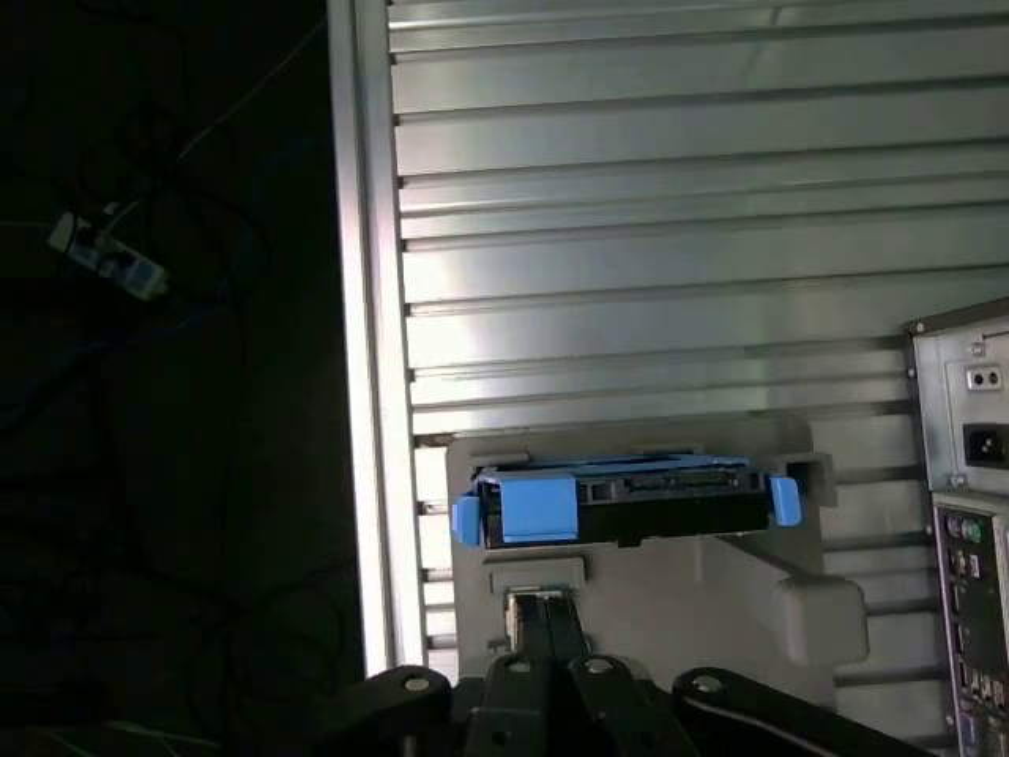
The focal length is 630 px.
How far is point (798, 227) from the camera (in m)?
0.379
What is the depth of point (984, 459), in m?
0.333
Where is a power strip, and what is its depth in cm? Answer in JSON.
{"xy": [107, 257], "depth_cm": 115.8}
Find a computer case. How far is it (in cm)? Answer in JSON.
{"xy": [964, 519], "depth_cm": 33.7}
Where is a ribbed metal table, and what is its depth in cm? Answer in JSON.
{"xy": [632, 204], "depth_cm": 38.0}
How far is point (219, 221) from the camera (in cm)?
119.3
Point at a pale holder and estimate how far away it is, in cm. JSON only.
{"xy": [708, 609], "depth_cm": 36.2}
